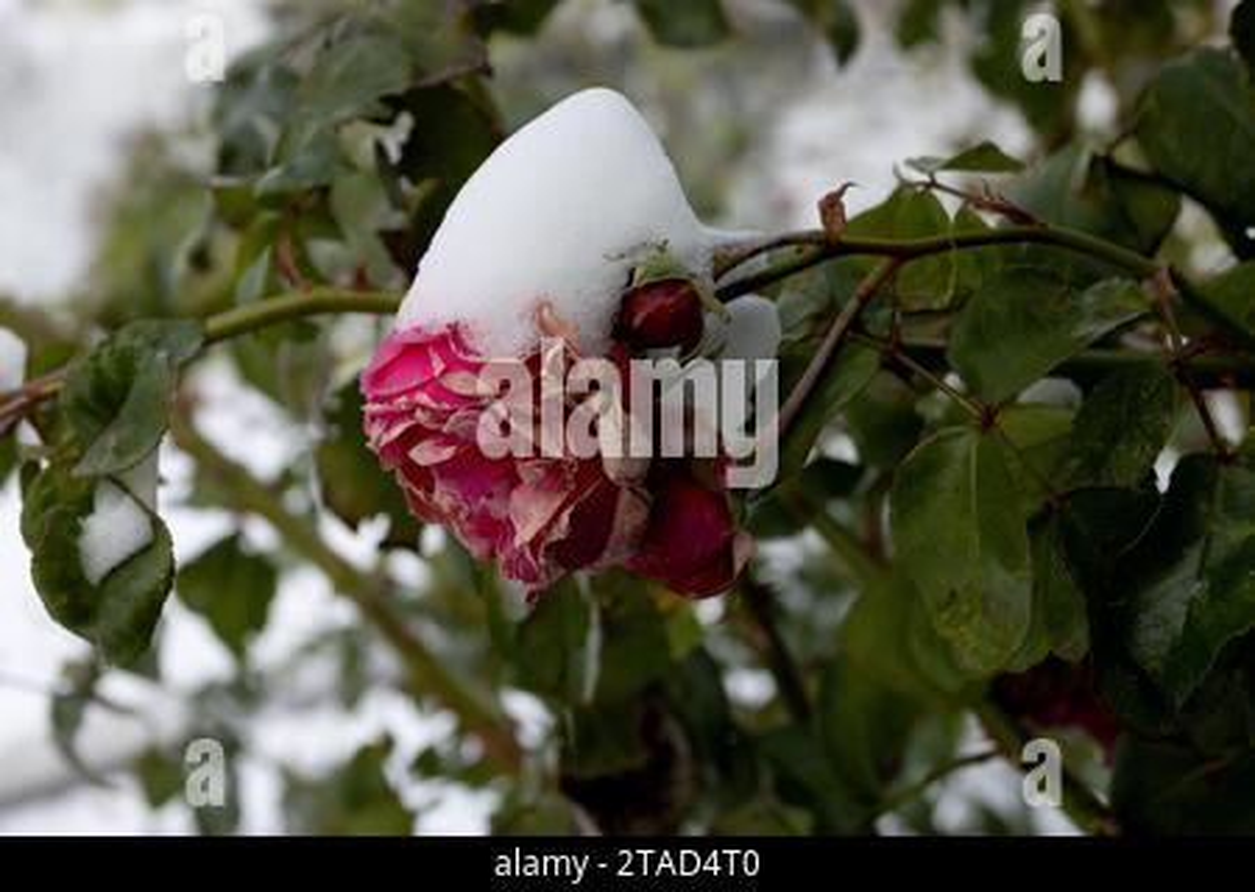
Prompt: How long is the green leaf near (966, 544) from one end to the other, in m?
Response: 0.047 meters

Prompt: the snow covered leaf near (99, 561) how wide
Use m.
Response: 0.029 meters

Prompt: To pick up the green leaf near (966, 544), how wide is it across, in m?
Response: 0.025 meters

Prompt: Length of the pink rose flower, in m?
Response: 0.075 meters

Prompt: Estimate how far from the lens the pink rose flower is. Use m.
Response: 0.463 meters

